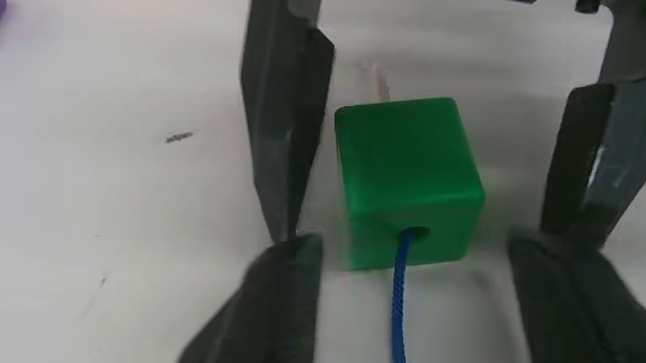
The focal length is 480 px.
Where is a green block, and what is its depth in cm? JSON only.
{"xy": [409, 171], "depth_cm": 9.8}
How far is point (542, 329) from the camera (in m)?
0.080
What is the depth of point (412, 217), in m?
0.096
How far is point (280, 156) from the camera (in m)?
0.102
